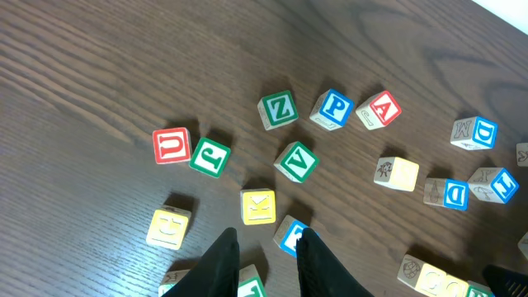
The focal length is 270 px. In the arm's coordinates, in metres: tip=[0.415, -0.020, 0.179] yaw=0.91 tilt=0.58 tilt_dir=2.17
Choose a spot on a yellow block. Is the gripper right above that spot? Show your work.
Yellow block: pixel (257, 199)
Going straight down, the gripper lands at: (228, 197)
Gap right in the image ≈ 0.026 m
Gap up in the image ≈ 0.001 m
Image right, in the arm's axes = (cos(yaw), sin(yaw)) = (cos(0.91), sin(0.91)) = (0.614, 0.790)
Image up, in the arm's axes = (-sin(yaw), cos(yaw)) = (-0.790, 0.614)
Move = gap right × image right + gap up × image up = 0.026 × (0.614, 0.790) + 0.001 × (-0.790, 0.614) = (0.015, 0.021) m
Goal = tip + move = (0.415, -0.020) + (0.015, 0.021) = (0.430, 0.001) m
Distance to move = √(0.015² + 0.021²) = 0.026 m
Lined up (within 0.02 m)? 0.026 ≥ 0.02, so no
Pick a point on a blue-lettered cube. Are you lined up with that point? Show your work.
Blue-lettered cube: pixel (334, 106)
Going straight down, the gripper lands at: (228, 197)
Gap right in the image ≈ 0.103 m
Gap up in the image ≈ 0.094 m
Image right, in the arm's axes = (cos(yaw), sin(yaw)) = (cos(0.91), sin(0.91)) = (0.614, 0.790)
Image up, in the arm's axes = (-sin(yaw), cos(yaw)) = (-0.790, 0.614)
Move = gap right × image right + gap up × image up = 0.103 × (0.614, 0.790) + 0.094 × (-0.790, 0.614) = (-0.011, 0.139) m
Goal = tip + move = (0.415, -0.020) + (-0.011, 0.139) = (0.404, 0.119) m
Distance to move = √((-0.011)² + 0.139²) = 0.139 m
Lined up (within 0.02 m)? 0.139 ≥ 0.02, so no
